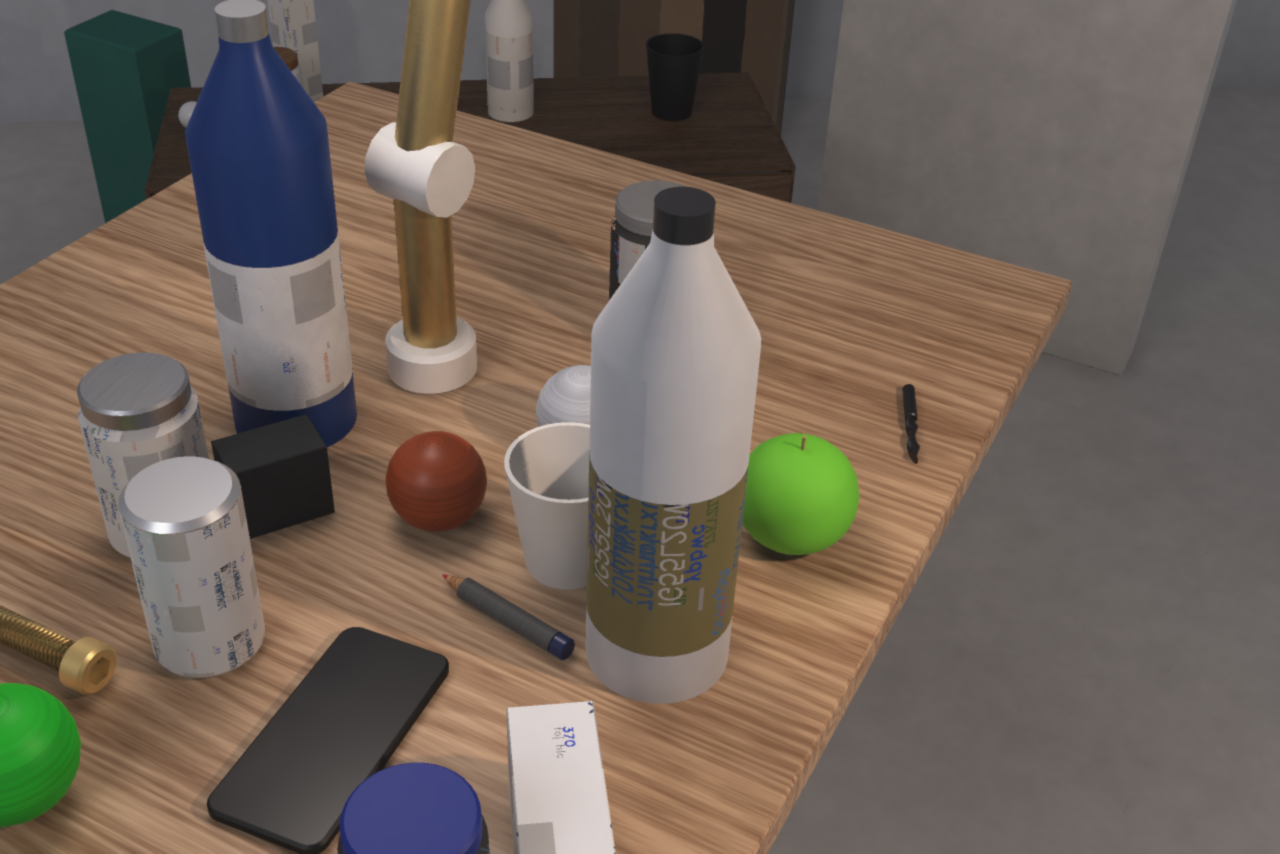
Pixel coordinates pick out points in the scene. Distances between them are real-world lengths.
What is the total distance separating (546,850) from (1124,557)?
1.77 metres

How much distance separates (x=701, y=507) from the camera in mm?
763

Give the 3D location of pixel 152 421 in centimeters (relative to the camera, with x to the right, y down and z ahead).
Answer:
(-29.3, -0.3, 86.5)

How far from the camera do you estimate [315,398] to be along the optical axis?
3.287 feet

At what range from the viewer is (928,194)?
8.675ft

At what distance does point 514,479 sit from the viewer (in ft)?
2.89

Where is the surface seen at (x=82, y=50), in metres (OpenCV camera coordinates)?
(-0.875, -0.591, 2.257)

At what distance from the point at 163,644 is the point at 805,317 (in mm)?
586

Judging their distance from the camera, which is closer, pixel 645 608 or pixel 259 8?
pixel 645 608

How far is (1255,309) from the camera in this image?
286.2 cm

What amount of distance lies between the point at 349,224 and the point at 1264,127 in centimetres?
293.1

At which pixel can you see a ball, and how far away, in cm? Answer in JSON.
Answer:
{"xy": [436, 481], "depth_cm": 92.2}

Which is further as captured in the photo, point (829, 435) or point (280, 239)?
point (829, 435)

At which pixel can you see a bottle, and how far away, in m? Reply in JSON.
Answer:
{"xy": [270, 234], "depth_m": 0.915}

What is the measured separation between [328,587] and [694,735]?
258 millimetres

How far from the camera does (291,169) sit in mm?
896

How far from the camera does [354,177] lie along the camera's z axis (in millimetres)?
1354

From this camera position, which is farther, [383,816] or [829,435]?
[829,435]

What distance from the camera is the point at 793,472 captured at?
0.92 metres
